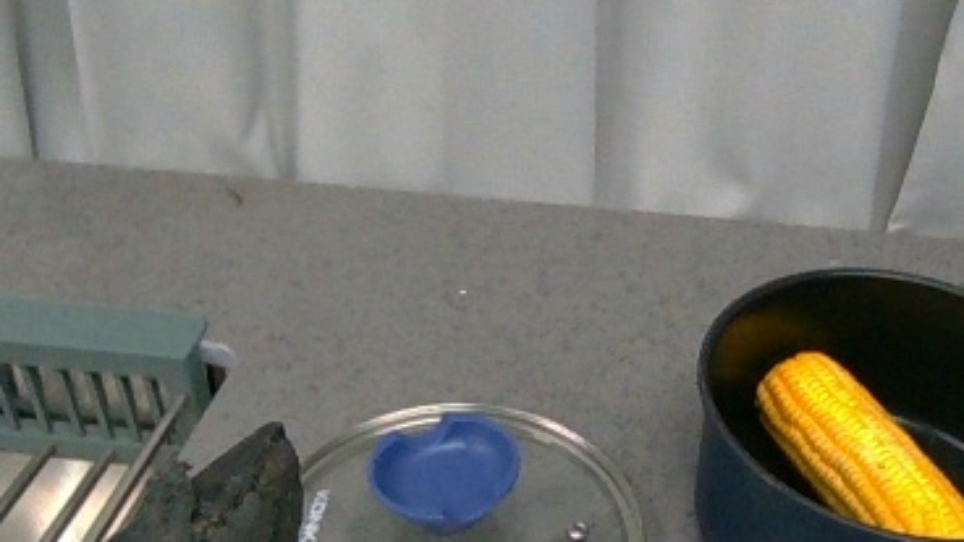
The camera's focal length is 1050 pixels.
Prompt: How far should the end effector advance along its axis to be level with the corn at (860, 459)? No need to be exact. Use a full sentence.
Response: Moving straight along its axis, the tool tip reaches the level of the corn at (860, 459) after 26 centimeters.

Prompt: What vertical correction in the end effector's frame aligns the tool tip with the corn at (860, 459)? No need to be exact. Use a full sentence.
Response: The gripper's vertical error to the corn at (860, 459), expressed in its own frame, is 22 centimeters down.

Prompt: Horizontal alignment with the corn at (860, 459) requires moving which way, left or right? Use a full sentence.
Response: The lateral correction needed for the corn at (860, 459) is to the right.

